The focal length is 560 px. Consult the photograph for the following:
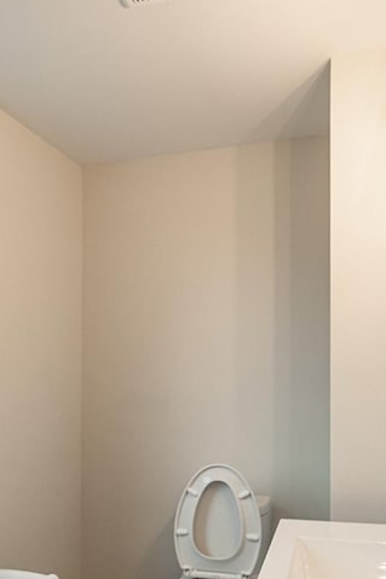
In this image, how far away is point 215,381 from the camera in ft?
8.70

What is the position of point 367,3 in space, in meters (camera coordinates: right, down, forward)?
(0.51, -0.82, 1.71)

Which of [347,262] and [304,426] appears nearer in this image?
[347,262]

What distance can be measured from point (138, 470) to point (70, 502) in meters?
0.37

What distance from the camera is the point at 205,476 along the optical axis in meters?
2.34

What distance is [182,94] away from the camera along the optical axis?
2.27 meters

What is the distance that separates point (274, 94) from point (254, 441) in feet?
4.88

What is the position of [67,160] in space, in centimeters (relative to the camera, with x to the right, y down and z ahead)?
(-62, -62, 288)

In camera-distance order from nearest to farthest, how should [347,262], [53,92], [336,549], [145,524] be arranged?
[336,549]
[347,262]
[53,92]
[145,524]

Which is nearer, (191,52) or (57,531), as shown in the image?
(191,52)

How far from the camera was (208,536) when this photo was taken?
2.29m

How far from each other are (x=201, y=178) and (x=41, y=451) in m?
1.49

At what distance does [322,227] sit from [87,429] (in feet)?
5.02

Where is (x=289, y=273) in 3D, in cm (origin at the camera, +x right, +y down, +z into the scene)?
(45, -6, 260)

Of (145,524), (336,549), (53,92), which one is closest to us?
(336,549)

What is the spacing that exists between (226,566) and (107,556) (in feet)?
2.62

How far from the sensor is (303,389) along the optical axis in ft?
8.26

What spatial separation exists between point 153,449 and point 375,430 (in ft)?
4.09

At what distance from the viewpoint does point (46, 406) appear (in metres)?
2.55

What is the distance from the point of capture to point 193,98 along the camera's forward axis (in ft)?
7.55

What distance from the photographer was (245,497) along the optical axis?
7.36 ft

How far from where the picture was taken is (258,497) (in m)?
2.42

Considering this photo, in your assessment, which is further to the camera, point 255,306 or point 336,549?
point 255,306
